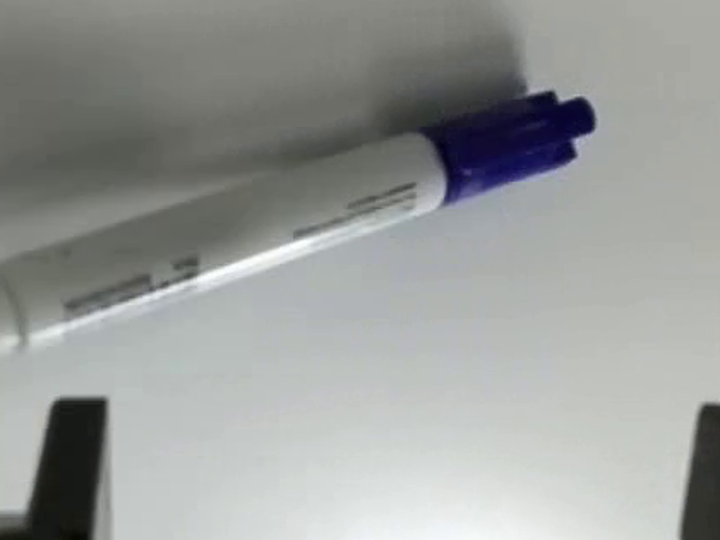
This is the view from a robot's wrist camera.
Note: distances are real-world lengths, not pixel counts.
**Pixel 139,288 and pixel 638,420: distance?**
16.8 centimetres

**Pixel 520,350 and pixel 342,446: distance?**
5.0 centimetres

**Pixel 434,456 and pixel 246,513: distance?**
5.0 centimetres

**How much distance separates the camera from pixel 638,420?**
33.1 centimetres

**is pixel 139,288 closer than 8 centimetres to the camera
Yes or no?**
No

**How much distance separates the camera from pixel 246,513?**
25.8 centimetres

